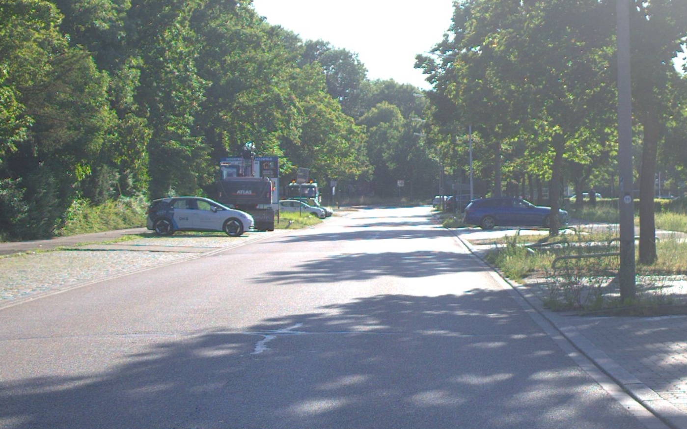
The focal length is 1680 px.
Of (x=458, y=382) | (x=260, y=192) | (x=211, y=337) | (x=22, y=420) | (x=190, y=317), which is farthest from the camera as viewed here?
(x=260, y=192)

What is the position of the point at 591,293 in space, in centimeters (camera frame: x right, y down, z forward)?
(315, 100, 2126)

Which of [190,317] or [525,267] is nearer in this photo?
[190,317]

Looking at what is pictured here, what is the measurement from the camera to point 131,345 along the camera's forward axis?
16961 mm

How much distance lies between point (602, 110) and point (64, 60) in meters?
28.5

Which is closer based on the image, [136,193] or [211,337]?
[211,337]

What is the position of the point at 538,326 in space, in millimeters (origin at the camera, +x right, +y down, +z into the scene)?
(2235, 1274, 19167)

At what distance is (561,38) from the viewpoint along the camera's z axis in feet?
104

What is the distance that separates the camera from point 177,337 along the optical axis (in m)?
17.6

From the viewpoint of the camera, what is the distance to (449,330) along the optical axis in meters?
18.4

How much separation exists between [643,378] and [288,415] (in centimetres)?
360

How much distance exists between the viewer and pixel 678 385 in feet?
43.8

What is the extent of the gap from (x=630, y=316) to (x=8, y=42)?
1421 inches

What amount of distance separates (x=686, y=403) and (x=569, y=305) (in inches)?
364

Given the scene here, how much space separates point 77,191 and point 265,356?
4690 cm

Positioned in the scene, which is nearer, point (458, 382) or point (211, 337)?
point (458, 382)

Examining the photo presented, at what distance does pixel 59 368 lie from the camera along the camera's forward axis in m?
14.7

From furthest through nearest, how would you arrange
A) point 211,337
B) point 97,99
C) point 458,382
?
1. point 97,99
2. point 211,337
3. point 458,382

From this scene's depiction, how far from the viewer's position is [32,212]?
2218 inches

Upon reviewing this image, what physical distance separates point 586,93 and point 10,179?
27144 mm

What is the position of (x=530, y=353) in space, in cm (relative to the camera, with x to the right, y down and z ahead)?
(179, 132, 1603)

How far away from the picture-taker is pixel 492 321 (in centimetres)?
1995

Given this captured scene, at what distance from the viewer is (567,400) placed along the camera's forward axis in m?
12.4
